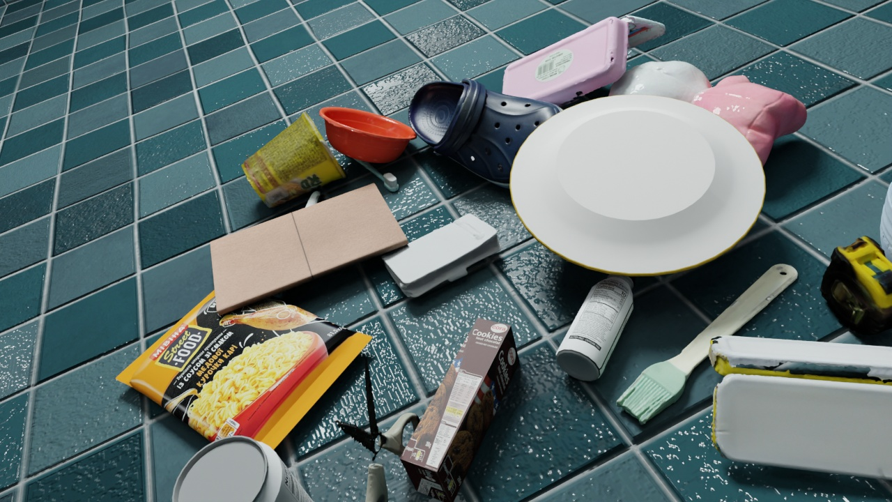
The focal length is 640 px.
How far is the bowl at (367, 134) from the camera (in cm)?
84.2
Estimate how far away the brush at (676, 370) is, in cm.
54.0
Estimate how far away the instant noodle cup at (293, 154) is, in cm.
82.8
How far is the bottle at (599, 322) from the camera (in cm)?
56.2
